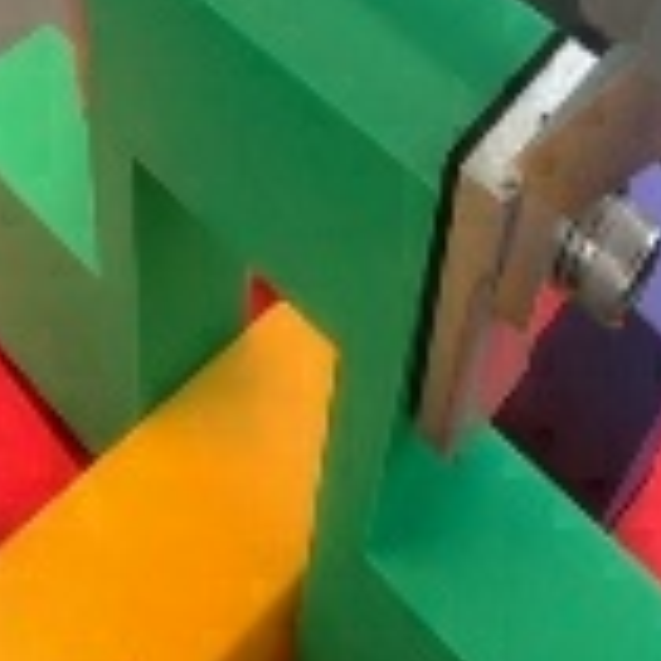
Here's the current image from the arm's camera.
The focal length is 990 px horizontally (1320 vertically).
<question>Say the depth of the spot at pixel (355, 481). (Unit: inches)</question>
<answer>5.6in</answer>
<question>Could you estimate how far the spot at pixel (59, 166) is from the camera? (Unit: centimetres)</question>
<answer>18.2cm</answer>
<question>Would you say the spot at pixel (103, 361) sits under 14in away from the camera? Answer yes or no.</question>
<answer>yes</answer>
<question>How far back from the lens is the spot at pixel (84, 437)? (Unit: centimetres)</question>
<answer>20.5cm</answer>
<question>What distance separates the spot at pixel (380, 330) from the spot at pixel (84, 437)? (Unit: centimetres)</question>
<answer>10.1cm</answer>
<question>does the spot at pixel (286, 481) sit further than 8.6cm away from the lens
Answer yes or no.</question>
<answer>yes</answer>
